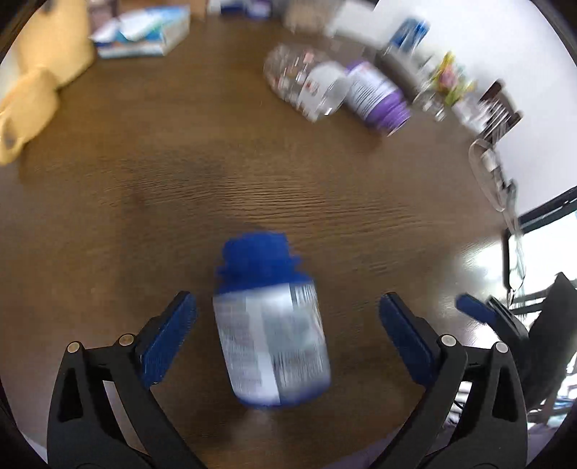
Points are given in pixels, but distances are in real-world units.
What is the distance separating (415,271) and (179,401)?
291mm

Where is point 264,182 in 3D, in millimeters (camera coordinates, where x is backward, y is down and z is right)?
(-212, -47, -22)

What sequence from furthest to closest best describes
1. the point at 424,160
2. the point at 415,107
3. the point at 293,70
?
the point at 415,107 → the point at 424,160 → the point at 293,70

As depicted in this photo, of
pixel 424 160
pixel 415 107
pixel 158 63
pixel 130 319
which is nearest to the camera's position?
pixel 130 319

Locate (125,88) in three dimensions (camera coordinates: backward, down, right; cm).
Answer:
(-19.2, -19.2, -21.9)

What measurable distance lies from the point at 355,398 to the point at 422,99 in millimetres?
513

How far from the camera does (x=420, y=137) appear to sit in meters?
0.332

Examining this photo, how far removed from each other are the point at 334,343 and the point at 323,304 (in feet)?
0.134

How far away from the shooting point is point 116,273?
0.487 feet

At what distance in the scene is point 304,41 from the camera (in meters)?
0.328

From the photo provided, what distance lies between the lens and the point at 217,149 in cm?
20.7

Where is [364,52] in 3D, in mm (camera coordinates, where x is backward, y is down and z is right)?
(-393, -442, 191)

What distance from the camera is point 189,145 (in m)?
0.199

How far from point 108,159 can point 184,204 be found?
110mm

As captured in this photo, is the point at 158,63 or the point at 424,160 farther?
the point at 424,160

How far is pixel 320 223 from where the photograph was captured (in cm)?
21.7

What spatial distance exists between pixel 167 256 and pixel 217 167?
96 mm

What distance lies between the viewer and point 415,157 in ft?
1.003

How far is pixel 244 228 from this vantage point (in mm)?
194

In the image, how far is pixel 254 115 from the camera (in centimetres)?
23.2

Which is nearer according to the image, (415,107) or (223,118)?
(223,118)

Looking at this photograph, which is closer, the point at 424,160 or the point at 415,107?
the point at 424,160

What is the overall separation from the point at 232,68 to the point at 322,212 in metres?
0.242
